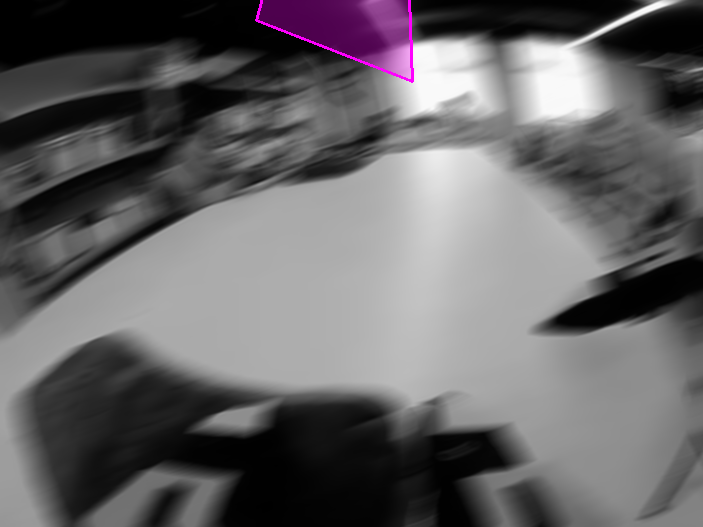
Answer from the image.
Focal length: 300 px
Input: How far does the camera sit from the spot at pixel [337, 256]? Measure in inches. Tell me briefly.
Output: 14.9 in, roughly.
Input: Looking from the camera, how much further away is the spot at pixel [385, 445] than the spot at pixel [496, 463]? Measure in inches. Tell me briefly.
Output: About 1.5 in further away.
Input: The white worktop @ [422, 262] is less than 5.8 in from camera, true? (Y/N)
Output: N
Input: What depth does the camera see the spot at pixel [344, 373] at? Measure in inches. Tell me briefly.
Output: The spot at pixel [344, 373] sits about 7.6 in away.
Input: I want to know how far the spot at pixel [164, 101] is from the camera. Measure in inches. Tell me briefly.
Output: 71.0 in or so.
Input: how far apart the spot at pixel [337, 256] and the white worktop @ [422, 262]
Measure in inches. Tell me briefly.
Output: Approximately 4.4 in.
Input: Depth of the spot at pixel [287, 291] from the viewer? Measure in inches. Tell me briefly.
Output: The depth is 12.5 in.
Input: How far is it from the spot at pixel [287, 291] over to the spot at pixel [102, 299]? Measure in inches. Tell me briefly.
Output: Around 16.5 in.
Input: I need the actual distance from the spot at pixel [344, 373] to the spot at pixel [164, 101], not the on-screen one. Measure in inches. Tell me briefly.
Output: Approximately 104.0 in.
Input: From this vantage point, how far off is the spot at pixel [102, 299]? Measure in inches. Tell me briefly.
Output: 16.3 in from the camera.
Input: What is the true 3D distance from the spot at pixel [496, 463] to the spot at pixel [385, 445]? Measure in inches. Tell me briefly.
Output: The distance is about 2.0 in.
